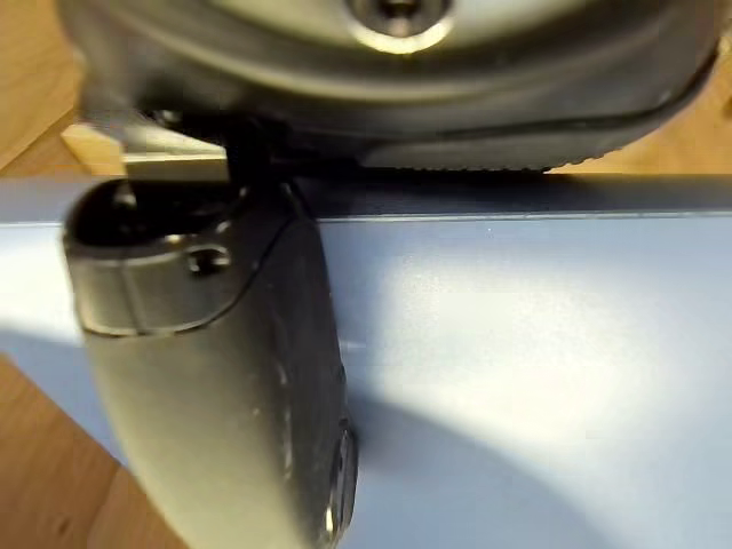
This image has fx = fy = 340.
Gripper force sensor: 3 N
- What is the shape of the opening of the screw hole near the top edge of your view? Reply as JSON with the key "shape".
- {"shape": "round"}
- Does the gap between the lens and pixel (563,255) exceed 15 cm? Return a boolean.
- false
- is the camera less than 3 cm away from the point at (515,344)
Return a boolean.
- false
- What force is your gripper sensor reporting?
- 3 N
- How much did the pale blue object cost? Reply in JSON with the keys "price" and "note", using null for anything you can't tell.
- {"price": null, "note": "The price can't be told from the photo."}
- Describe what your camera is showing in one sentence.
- Dark grey gripper parts are seen close up against a smooth, pale blue object, with a wooden surface visible around the edges.
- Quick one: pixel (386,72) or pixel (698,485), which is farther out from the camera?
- pixel (698,485)
